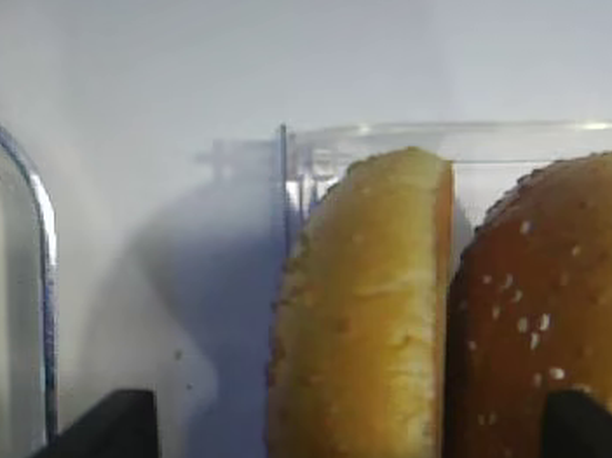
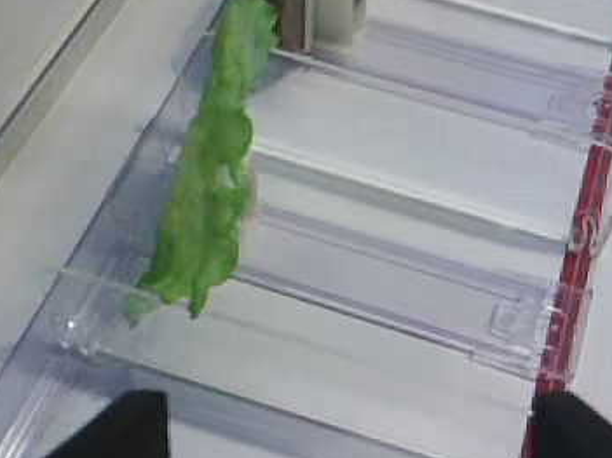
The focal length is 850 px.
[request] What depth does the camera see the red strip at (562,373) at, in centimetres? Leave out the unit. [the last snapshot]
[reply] 30.3
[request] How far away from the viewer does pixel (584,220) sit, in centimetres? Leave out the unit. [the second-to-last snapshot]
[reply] 13.8
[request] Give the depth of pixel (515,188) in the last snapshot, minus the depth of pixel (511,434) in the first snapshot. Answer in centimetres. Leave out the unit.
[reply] 21.3
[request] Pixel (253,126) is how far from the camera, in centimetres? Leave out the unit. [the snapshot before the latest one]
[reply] 21.4
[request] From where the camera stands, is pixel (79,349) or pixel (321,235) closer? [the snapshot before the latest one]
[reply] pixel (321,235)
